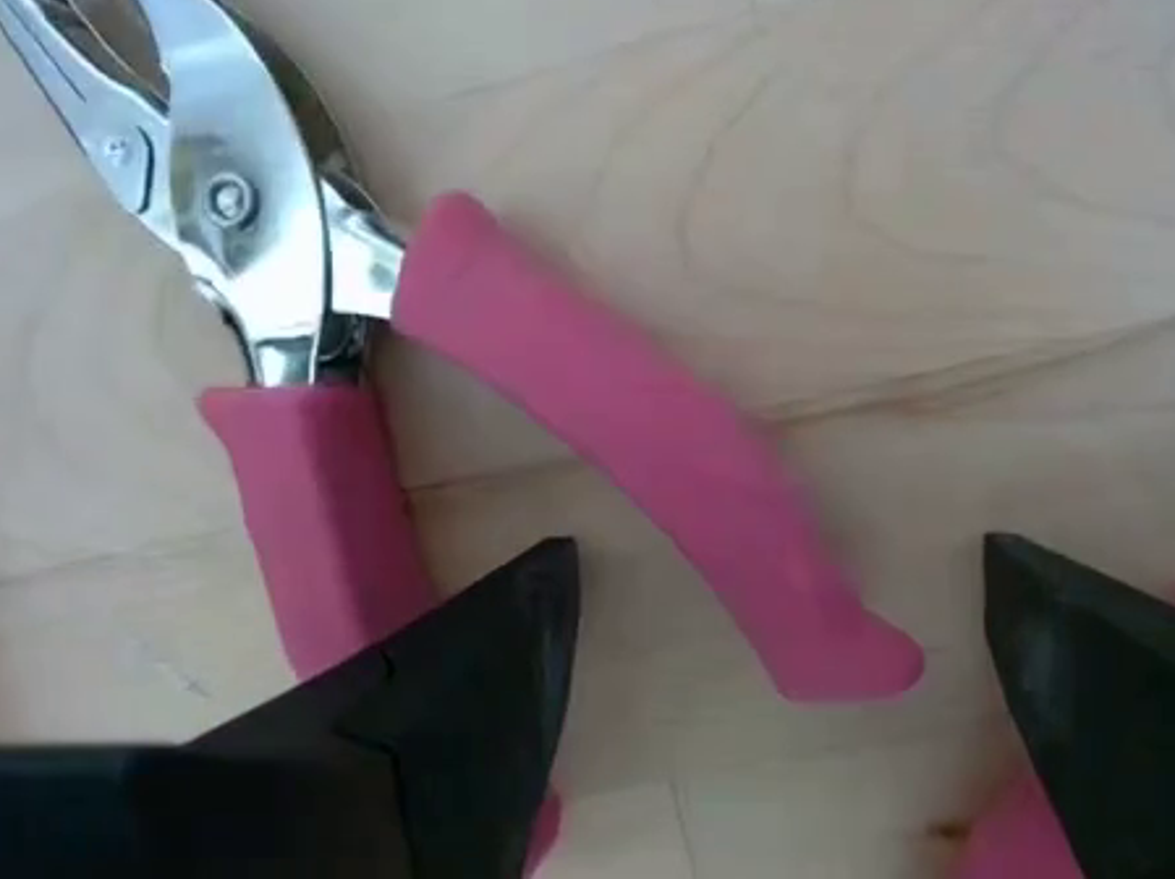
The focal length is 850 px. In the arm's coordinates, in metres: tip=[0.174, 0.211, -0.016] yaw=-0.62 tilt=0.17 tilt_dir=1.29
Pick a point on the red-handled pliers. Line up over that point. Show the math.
Red-handled pliers: pixel (616, 435)
Spot straight below the gripper: (779, 564)
Error right in the picture ~ -0.017 m
Error up in the picture ~ 0.021 m
Picture right, in the arm's axes = (cos(yaw), sin(yaw)) = (cos(-0.62), sin(-0.62)) = (0.814, -0.581)
Picture up, in the arm's axes = (-sin(yaw), cos(yaw)) = (0.581, 0.814)
Move = error right * picture right + error up * picture up = -0.017 * (0.814, -0.581) + 0.021 * (0.581, 0.814) = (-0.002, 0.027) m
New position = tip + move = (0.174, 0.211) + (-0.002, 0.027) = (0.172, 0.238) m
Length of the move = sqrt((-0.002)**2 + 0.027**2) = 0.027 m
Lined up before the move (within 0.02 m)? 0.027 >= 0.02, so no
